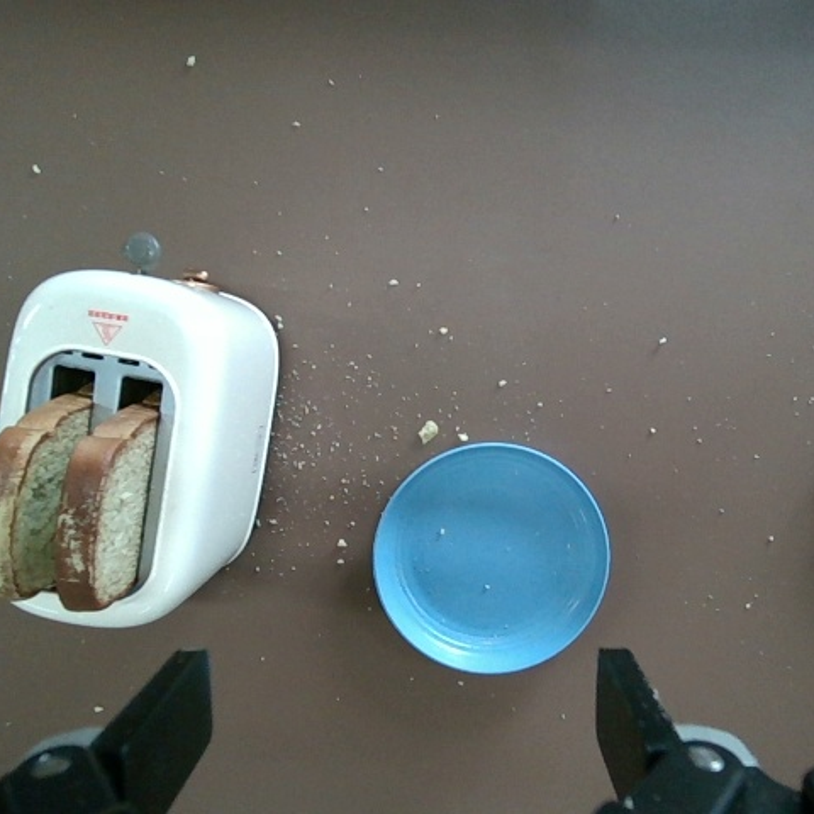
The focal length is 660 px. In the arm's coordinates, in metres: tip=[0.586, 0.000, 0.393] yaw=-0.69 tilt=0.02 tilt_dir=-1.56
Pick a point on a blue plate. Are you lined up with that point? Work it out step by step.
Blue plate: pixel (492, 550)
Going straight down, the gripper lands at: (429, 439)
Error right in the image ≈ 0.051 m
Error up in the image ≈ -0.097 m
Image right, in the arm's axes = (cos(yaw), sin(yaw)) = (cos(-0.69), sin(-0.69)) = (0.771, -0.637)
Image up, in the arm's axes = (-sin(yaw), cos(yaw)) = (0.637, 0.771)
Move = error right × image right + error up × image up = 0.051 × (0.771, -0.637) + (-0.097) × (0.637, 0.771) = (-0.022, -0.107) m
New position = tip + move = (0.586, 0.000) + (-0.022, -0.107) = (0.564, -0.107) m
Length of the move = √((-0.022)² + (-0.107)²) = 0.109 m
Lined up (within 0.02 m)? 0.109 ≥ 0.02, so no
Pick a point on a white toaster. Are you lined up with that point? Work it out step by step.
White toaster: pixel (119, 331)
Going straight down, the gripper lands at: (429, 439)
Error right in the image ≈ -0.179 m
Error up in the image ≈ 0.092 m
Image right, in the arm's axes = (cos(yaw), sin(yaw)) = (cos(-0.69), sin(-0.69)) = (0.771, -0.637)
Image up, in the arm's axes = (-sin(yaw), cos(yaw)) = (0.637, 0.771)
Move = error right × image right + error up × image up = -0.179 × (0.771, -0.637) + 0.092 × (0.637, 0.771) = (-0.079, 0.185) m
New position = tip + move = (0.586, 0.000) + (-0.079, 0.185) = (0.507, 0.185) m
Length of the move = √((-0.079)² + 0.185²) = 0.201 m
Lined up (within 0.02 m)? 0.201 ≥ 0.02, so no
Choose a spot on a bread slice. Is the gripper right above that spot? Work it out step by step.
Bread slice: pixel (31, 450)
Going straight down, the gripper lands at: (429, 439)
Error right in the image ≈ -0.202 m
Error up in the image ≈ 0.030 m
Image right, in the arm's axes = (cos(yaw), sin(yaw)) = (cos(-0.69), sin(-0.69)) = (0.771, -0.637)
Image up, in the arm's axes = (-sin(yaw), cos(yaw)) = (0.637, 0.771)
Move = error right × image right + error up × image up = -0.202 × (0.771, -0.637) + 0.030 × (0.637, 0.771) = (-0.137, 0.152) m
New position = tip + move = (0.586, 0.000) + (-0.137, 0.152) = (0.449, 0.152) m
Length of the move = √((-0.137)² + 0.152²) = 0.205 m
Lined up (within 0.02 m)? 0.205 ≥ 0.02, so no
